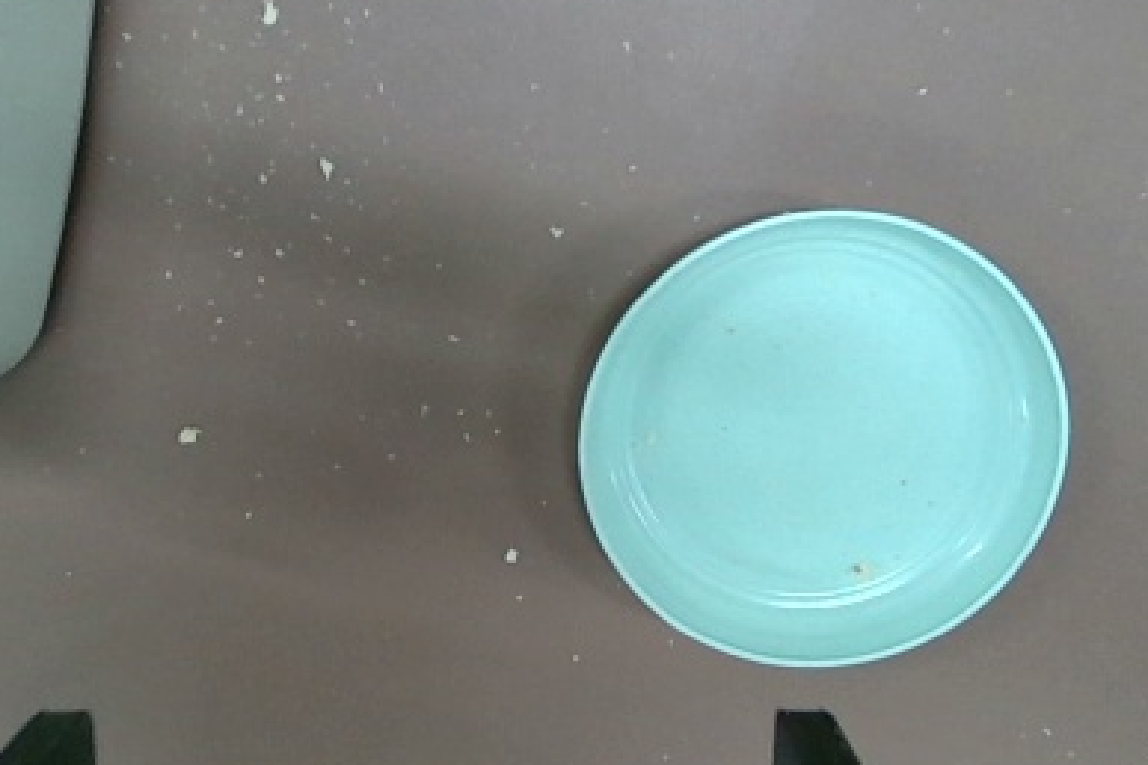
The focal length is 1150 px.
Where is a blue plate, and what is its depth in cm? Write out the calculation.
Pixel: (829, 407)
Edges: (582, 438), (1066, 438)
Size in the image = 1066 − 582 = 484 px
Real size ≈ 19.9 cm
Depth = focal length × real size / size in the image = 1150 × 19.9 / 484 = 47.3 cm
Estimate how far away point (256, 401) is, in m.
0.499
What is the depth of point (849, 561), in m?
0.499
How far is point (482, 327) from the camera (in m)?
0.487
